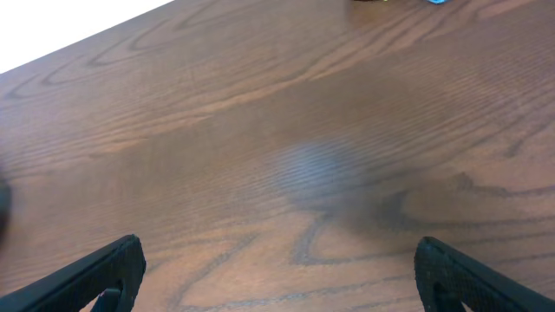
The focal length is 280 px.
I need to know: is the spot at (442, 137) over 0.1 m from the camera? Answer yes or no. yes
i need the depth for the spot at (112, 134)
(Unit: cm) 43.4 cm
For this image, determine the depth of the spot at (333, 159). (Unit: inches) 12.4 in
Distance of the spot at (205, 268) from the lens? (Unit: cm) 29.3 cm
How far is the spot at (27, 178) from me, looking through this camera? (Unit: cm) 43.6 cm
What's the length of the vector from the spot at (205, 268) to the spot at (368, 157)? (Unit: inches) 8.3 in
